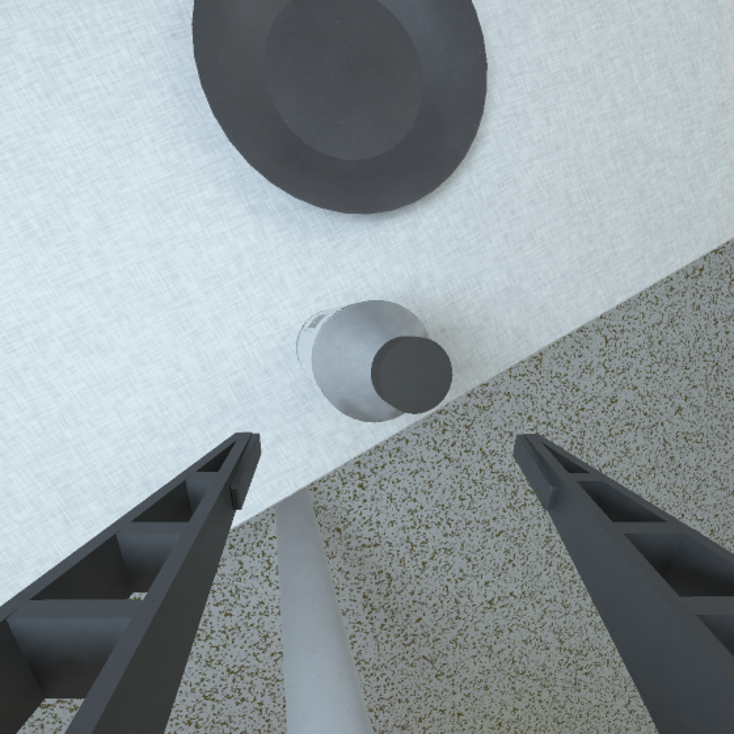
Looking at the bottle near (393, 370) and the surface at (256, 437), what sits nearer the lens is the surface at (256, 437).
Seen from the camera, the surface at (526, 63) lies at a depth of 360 millimeters.
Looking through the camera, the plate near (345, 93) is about 323 millimeters away.
